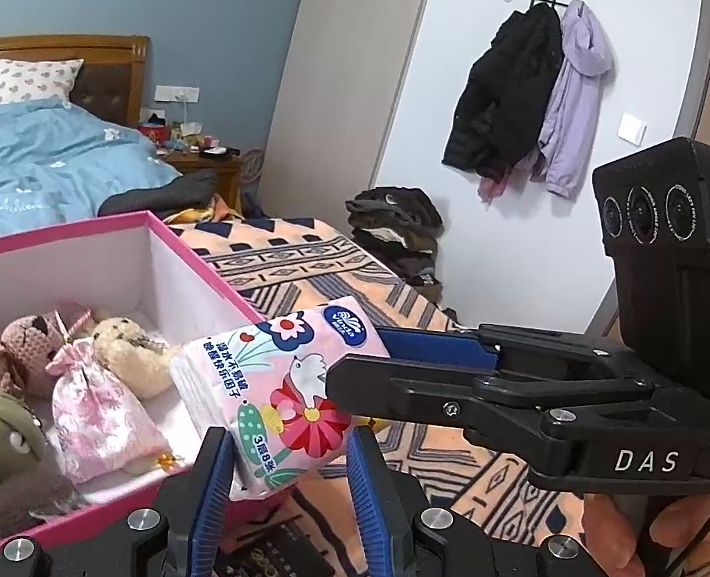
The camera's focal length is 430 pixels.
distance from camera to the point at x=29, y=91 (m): 1.22
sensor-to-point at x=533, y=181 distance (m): 1.47
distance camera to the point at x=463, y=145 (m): 1.60
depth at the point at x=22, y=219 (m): 0.65
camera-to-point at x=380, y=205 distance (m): 1.67
